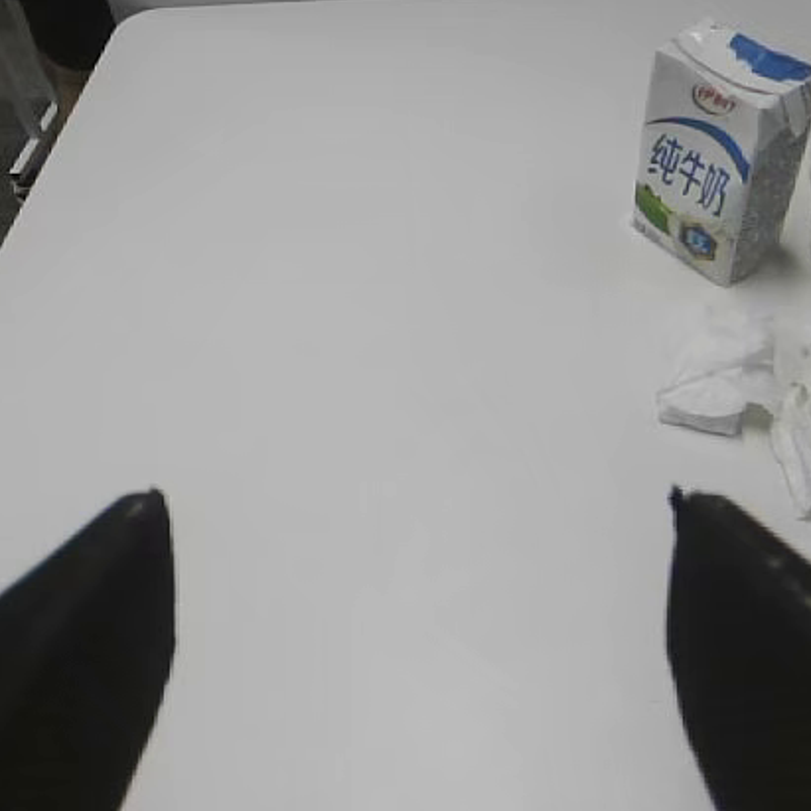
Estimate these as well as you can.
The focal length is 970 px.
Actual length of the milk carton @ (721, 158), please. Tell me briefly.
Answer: Maybe 113 millimeters.
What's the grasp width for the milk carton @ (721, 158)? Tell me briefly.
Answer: Somewhere near 76 millimeters.
